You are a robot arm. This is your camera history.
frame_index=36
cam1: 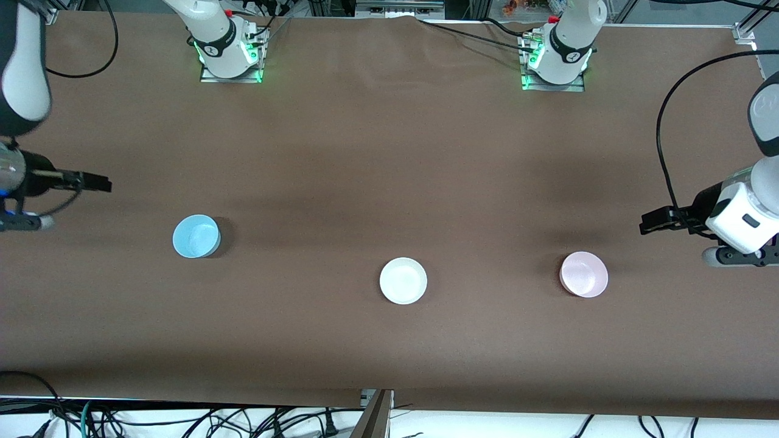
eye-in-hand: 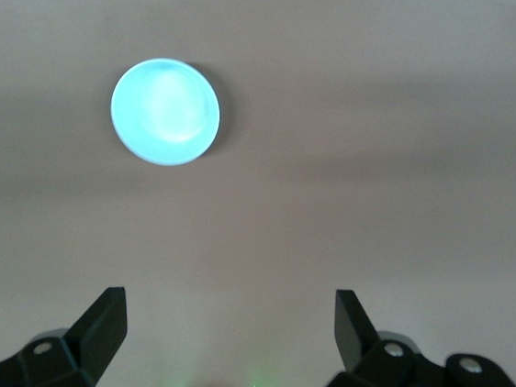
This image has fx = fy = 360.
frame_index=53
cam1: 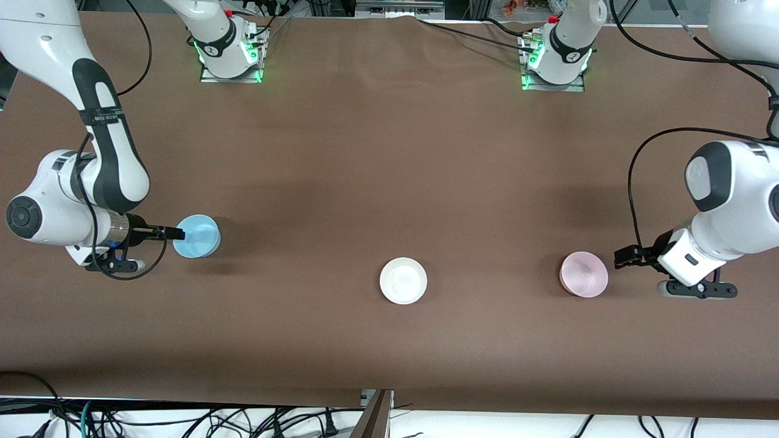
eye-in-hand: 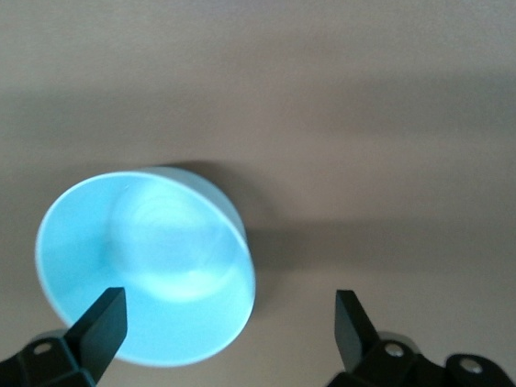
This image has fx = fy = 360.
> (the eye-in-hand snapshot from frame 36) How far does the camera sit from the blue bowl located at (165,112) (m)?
0.435m
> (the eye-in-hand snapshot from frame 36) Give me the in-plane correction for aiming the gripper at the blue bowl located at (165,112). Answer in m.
left 0.099m and up 0.096m
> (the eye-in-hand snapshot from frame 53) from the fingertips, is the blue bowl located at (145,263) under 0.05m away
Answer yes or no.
no
